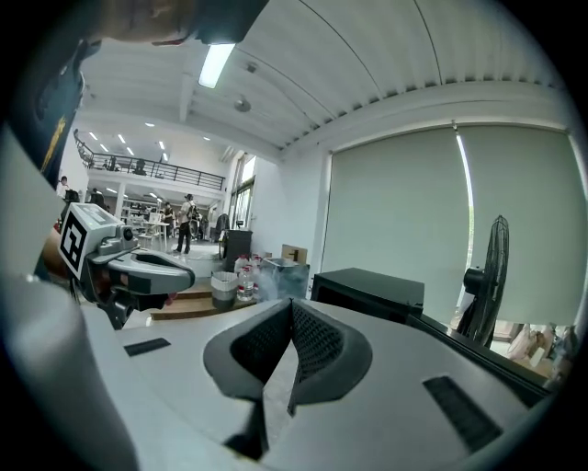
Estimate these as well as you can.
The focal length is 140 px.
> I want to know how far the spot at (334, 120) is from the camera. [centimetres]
165.9
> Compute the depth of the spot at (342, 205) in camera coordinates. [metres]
1.868
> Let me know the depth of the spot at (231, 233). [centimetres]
254.8
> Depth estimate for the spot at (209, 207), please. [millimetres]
6432
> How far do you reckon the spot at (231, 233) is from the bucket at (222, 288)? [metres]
1.228
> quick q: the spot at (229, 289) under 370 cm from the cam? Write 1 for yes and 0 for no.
1
